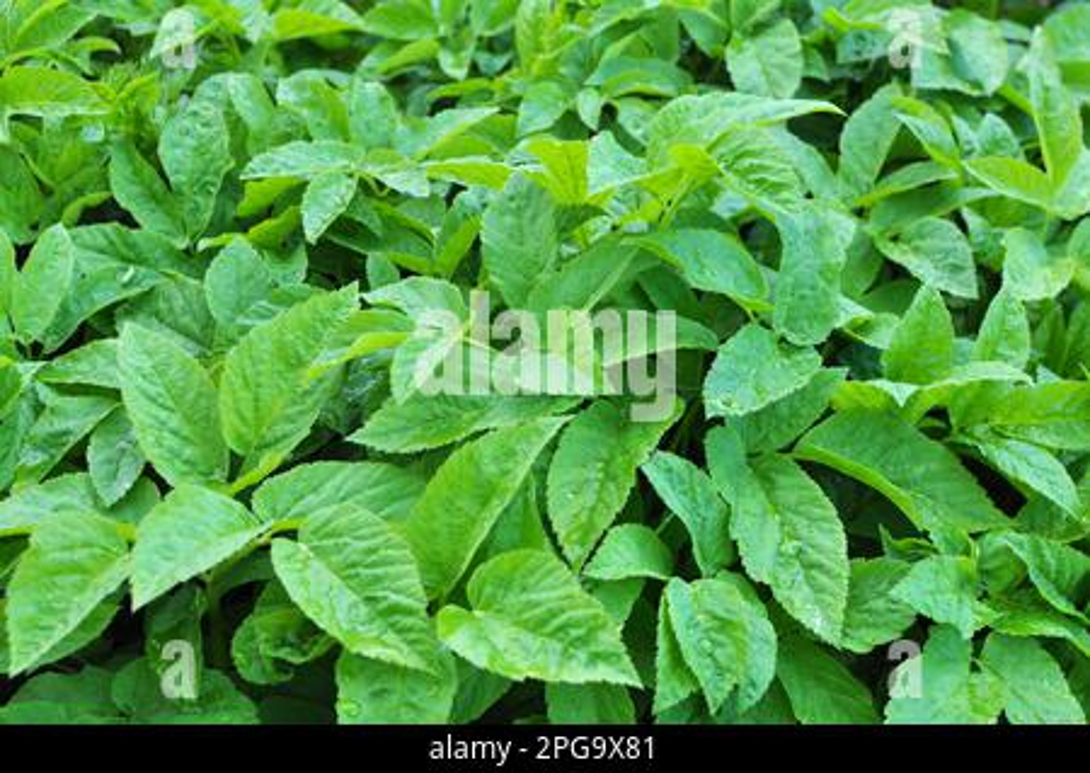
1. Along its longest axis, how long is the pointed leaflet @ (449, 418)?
About 2.6 inches.
